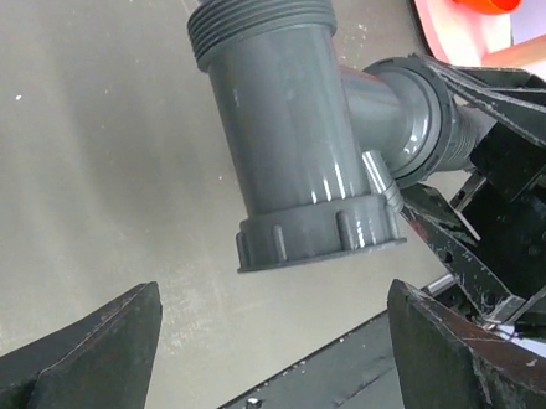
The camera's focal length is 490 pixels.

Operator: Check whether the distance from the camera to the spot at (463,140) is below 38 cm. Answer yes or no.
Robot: Yes
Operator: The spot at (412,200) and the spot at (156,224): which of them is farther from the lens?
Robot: The spot at (156,224) is further.
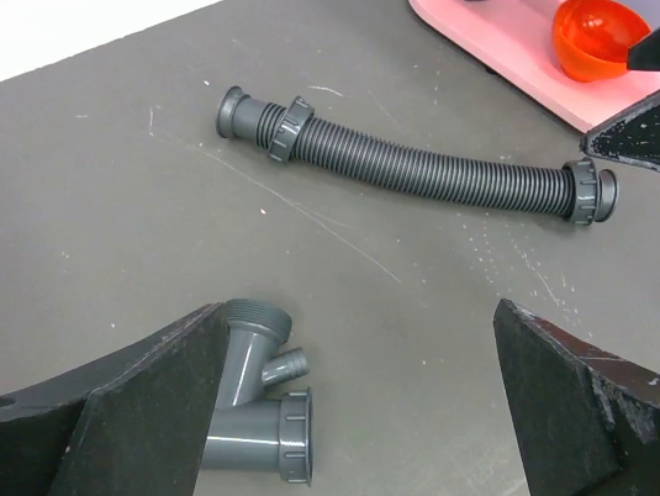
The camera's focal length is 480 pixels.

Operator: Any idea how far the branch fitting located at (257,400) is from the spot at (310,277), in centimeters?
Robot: Roughly 13.4 cm in a straight line.
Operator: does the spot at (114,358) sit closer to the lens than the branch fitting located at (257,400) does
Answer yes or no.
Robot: Yes
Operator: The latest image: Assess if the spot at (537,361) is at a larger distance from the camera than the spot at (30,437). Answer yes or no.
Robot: Yes
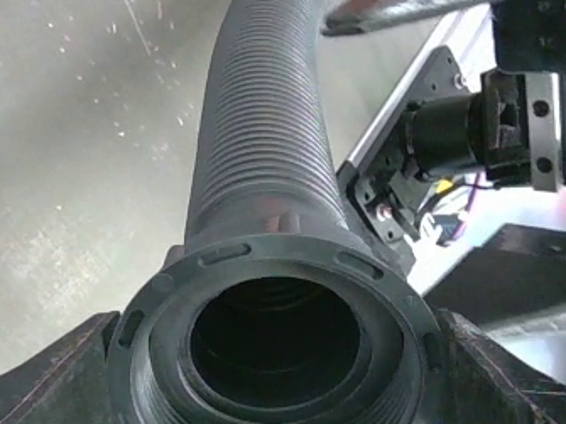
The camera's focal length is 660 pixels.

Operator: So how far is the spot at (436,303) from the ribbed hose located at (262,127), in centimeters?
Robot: My estimate is 7.2 cm.
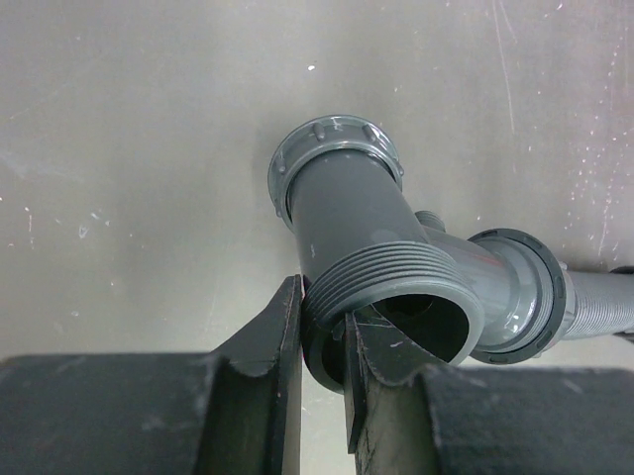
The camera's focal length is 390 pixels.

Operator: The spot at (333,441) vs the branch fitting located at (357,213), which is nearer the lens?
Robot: That's the branch fitting located at (357,213).
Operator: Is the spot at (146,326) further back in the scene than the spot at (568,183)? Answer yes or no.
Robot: No
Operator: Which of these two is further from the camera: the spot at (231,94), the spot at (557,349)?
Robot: That would be the spot at (557,349).
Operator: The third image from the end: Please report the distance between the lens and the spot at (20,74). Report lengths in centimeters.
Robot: About 55.2 cm.
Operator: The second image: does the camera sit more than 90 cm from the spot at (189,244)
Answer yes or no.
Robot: No
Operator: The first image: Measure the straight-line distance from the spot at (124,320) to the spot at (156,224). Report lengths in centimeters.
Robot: roughly 28.8 cm
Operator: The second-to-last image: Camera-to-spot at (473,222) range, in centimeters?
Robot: It's about 64.4 cm away.
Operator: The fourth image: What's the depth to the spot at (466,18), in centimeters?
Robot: 29.0 cm, roughly.
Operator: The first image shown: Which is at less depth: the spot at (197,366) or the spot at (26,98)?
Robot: The spot at (26,98).
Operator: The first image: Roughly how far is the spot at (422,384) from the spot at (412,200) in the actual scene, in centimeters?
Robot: About 17.7 cm.
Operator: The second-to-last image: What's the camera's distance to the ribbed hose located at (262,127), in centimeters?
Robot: Roughly 19.5 cm from the viewpoint.
